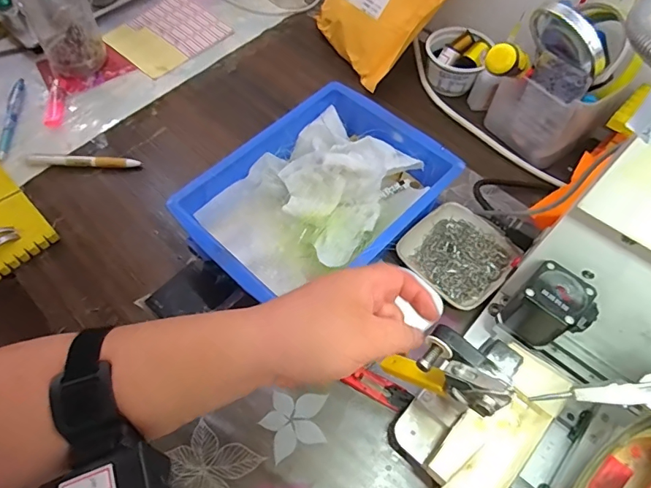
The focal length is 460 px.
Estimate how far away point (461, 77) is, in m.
0.560
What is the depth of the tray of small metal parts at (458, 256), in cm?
45.9
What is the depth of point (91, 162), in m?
0.543
